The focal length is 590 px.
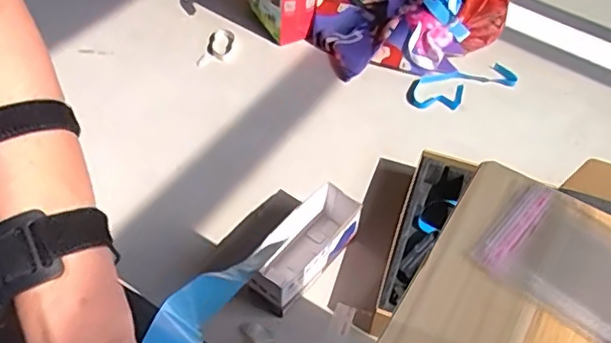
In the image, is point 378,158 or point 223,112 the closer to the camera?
point 378,158

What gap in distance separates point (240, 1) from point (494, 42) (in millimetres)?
646

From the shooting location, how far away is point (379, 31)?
1.406 metres

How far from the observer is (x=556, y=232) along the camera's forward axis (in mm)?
482

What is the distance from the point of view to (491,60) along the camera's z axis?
54.51 inches

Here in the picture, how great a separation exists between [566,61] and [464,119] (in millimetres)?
379

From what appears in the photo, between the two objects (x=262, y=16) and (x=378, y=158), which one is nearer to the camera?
(x=378, y=158)

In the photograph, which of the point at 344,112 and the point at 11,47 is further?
the point at 344,112

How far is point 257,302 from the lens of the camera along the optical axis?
976mm

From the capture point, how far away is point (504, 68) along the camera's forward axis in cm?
136.3

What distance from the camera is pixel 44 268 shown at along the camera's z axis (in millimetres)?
283

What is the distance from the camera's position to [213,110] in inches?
52.48

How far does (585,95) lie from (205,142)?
89.4cm

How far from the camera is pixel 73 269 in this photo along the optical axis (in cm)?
29.2

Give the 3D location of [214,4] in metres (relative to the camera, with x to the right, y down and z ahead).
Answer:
(-0.232, -0.430, 1.496)

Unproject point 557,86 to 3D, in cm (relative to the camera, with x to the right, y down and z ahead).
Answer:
(59.6, -20.2, 134.8)

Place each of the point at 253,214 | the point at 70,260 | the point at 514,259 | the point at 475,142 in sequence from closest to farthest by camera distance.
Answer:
the point at 70,260 < the point at 514,259 < the point at 253,214 < the point at 475,142

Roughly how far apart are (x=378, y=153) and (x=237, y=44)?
17.44 inches

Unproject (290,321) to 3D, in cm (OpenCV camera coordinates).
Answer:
(-2.3, 24.4, 96.2)

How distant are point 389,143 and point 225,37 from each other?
48.6 cm

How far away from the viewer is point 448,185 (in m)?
1.098

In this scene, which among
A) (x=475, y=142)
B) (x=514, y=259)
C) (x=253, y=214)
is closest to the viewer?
(x=514, y=259)

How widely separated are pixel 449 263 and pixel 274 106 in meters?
0.887
